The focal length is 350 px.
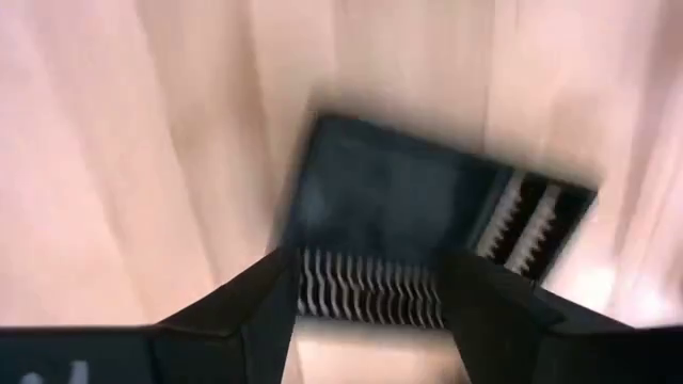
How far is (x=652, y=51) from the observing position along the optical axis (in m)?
0.230

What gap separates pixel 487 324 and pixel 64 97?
0.688 ft

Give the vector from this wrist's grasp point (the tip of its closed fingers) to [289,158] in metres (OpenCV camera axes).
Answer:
(-0.040, -0.040, 0.097)

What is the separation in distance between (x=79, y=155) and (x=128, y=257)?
68 millimetres

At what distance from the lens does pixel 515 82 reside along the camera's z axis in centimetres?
21.7

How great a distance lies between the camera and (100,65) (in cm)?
16.7

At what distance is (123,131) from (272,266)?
0.493 ft

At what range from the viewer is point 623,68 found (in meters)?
0.229

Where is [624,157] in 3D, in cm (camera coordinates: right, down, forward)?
(21.6, -2.8, 25.9)

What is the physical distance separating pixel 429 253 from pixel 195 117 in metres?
0.164

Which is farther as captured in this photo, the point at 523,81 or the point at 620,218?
the point at 620,218

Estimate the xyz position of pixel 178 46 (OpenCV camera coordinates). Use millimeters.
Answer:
(-80, -73, 169)

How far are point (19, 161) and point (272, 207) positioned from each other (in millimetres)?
134

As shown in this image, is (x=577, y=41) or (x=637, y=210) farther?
(x=637, y=210)

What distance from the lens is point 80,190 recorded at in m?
0.191

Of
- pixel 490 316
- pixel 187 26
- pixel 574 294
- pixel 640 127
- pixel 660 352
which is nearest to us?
pixel 660 352

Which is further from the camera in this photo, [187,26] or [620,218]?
[620,218]

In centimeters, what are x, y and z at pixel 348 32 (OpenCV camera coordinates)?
(0.5, -8.6, 18.2)

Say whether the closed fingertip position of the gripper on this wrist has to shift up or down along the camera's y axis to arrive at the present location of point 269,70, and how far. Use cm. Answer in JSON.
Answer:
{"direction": "up", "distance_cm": 8.4}

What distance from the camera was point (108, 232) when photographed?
204 millimetres

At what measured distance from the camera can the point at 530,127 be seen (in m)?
0.232

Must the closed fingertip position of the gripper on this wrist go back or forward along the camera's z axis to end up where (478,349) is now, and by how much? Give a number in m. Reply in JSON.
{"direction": "back", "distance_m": 0.028}

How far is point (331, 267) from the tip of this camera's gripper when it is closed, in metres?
0.110

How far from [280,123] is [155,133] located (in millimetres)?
68

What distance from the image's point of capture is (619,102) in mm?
239

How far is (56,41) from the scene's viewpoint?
0.522 ft

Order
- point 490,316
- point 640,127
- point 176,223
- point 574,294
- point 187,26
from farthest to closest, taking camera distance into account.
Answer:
point 574,294 > point 640,127 > point 176,223 > point 187,26 > point 490,316
